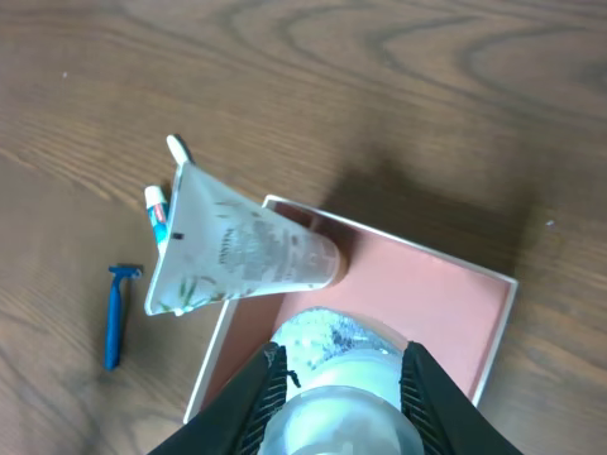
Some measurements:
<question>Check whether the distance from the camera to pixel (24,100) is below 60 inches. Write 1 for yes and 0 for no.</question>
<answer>1</answer>
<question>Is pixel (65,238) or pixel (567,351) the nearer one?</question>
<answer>pixel (567,351)</answer>
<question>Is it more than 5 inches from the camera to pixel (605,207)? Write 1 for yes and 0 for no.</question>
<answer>1</answer>
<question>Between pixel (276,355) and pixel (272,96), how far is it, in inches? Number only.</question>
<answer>15.6</answer>
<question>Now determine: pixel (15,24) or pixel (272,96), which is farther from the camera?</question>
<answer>pixel (15,24)</answer>
